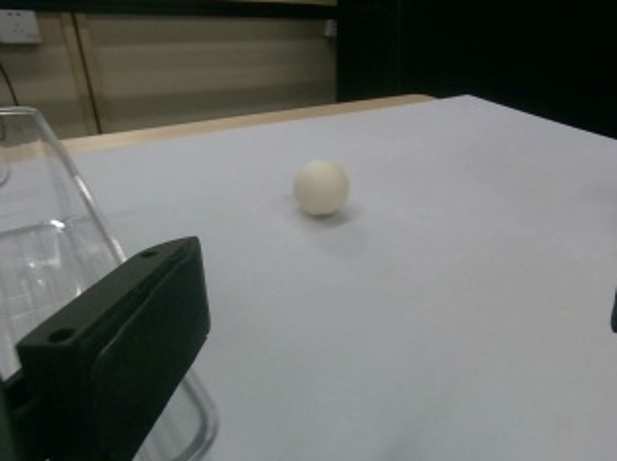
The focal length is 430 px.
distance camera to the white ball at (x=322, y=182): 29.4 cm
width across the white ball at (x=322, y=182): 3.7 cm
